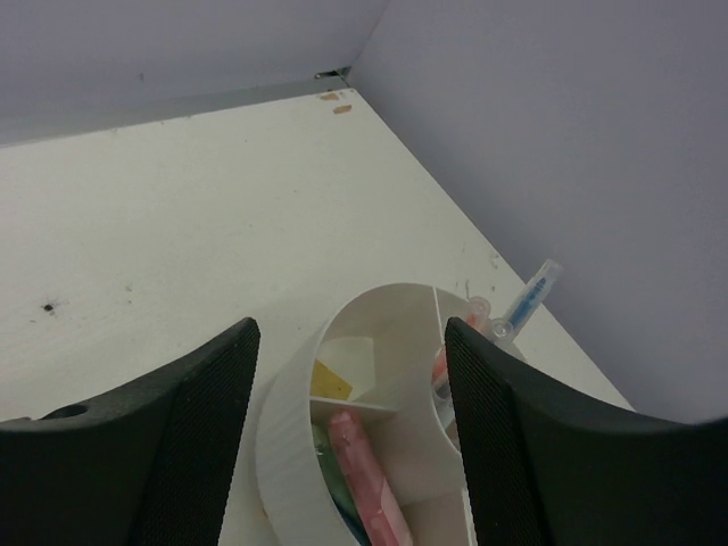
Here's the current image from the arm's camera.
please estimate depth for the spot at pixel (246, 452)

24.2 centimetres

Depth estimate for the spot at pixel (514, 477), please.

8.2 centimetres

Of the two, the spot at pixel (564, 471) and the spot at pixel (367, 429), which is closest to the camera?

the spot at pixel (564, 471)

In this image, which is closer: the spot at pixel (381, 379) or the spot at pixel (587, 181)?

the spot at pixel (381, 379)

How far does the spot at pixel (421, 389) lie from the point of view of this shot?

18.4 centimetres

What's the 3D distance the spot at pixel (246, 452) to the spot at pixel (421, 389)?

11.8 centimetres

